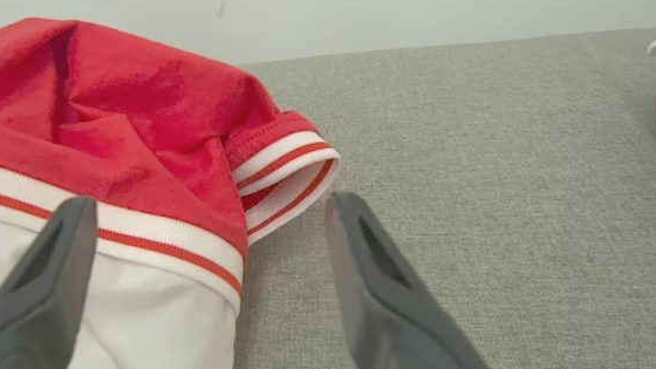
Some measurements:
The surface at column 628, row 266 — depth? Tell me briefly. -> Measured from the camera, the surface at column 628, row 266 is 9.4 in away.
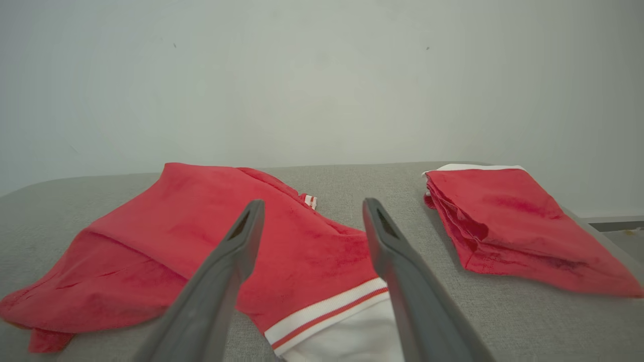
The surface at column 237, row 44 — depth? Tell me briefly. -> Measured from the camera, the surface at column 237, row 44 is 20.8 in away.
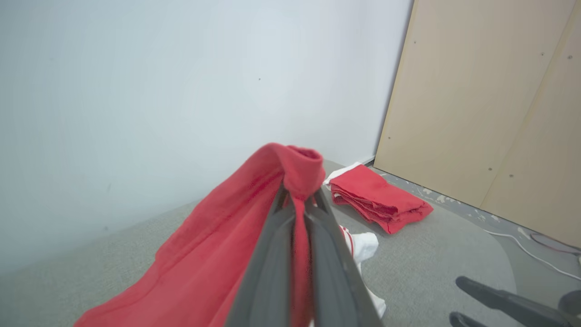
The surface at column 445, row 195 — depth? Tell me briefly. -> Measured from the camera, the surface at column 445, row 195 is 44.9 in away.
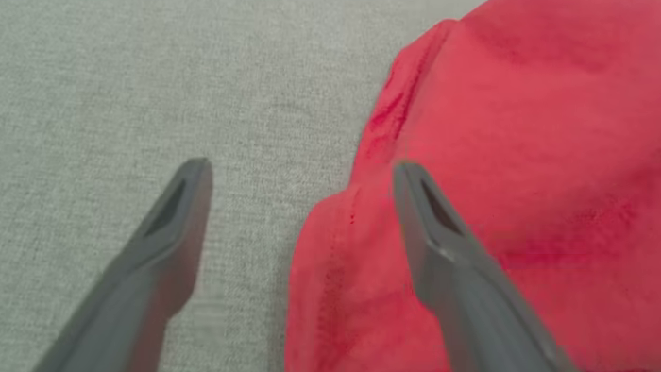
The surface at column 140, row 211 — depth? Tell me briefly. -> Measured from the camera, the surface at column 140, row 211 is 6.3 in away.
